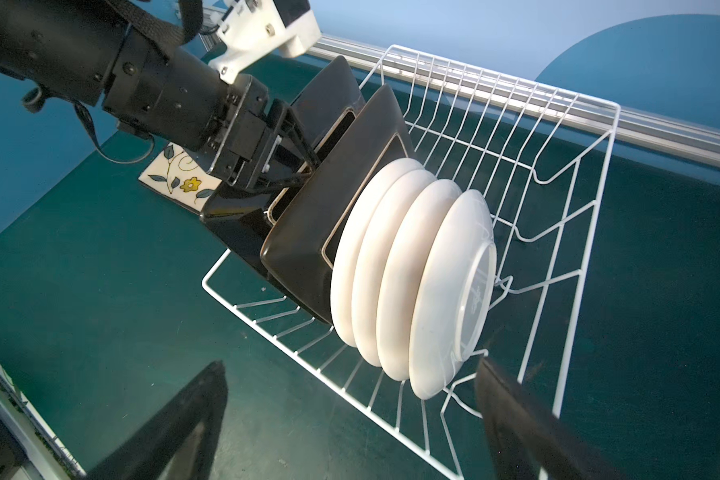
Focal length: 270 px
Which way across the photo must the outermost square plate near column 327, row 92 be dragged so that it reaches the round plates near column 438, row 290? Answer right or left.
right
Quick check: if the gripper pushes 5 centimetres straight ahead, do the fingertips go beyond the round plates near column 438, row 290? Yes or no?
no
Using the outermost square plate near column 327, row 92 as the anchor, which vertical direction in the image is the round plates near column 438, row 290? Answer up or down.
down
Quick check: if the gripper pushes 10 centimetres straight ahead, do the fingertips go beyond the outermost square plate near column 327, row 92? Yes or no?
no
